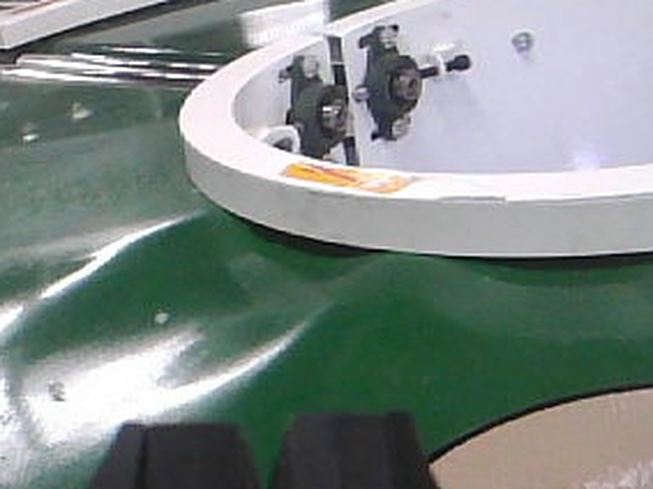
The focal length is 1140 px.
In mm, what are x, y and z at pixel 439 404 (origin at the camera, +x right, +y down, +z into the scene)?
(45, 64, 460)

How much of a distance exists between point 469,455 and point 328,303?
0.710 feet

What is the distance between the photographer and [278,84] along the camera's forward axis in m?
0.886

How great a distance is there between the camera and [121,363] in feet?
1.743

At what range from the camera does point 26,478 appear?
44.8 cm

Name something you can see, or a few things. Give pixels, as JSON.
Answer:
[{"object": "white inner ring", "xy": [589, 197]}]

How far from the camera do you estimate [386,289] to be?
0.564 meters

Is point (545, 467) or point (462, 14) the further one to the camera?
point (462, 14)

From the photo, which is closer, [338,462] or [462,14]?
[338,462]

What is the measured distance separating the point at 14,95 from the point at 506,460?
821 mm

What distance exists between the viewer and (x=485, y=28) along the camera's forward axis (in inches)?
41.13

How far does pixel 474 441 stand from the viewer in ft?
1.157

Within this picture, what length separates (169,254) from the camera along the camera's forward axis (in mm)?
646

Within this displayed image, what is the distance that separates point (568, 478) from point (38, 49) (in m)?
1.015

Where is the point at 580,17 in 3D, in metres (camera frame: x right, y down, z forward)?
(0.231, -0.208, 1.054)

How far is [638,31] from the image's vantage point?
3.440ft

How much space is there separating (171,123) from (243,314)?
377mm

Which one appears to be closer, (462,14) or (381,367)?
(381,367)
